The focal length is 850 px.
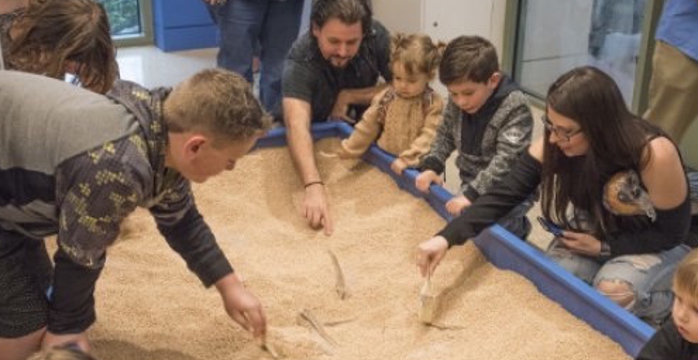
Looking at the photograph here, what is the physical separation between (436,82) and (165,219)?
2308 millimetres

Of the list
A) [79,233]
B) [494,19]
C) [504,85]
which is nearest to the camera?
[79,233]

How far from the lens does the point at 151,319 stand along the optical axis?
2.06 m

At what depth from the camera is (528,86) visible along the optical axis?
4518 millimetres

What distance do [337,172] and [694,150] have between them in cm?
160

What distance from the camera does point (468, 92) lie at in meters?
2.28

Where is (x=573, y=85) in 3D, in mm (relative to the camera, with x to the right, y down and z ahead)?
(476, -200, 1802)

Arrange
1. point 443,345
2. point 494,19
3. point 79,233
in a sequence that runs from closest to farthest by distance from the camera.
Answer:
point 79,233, point 443,345, point 494,19

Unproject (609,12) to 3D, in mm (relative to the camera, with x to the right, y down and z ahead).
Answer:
(1241, -798, 4042)

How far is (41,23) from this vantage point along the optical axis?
188 centimetres

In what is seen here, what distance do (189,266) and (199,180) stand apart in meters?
0.38

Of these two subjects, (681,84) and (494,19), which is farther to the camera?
(494,19)

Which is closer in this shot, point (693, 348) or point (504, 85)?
point (693, 348)

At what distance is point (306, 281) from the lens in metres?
2.25

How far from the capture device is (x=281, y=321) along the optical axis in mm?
2069

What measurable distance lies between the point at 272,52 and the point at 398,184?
3.45 ft

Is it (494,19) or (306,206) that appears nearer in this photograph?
(306,206)

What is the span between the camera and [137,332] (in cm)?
201

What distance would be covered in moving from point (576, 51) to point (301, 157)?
2.11 m

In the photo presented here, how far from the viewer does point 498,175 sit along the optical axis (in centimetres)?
227

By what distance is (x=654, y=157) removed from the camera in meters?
1.82

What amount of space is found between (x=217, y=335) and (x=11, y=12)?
901 mm

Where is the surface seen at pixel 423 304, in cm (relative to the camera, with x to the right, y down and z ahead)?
(17, 29, 197)
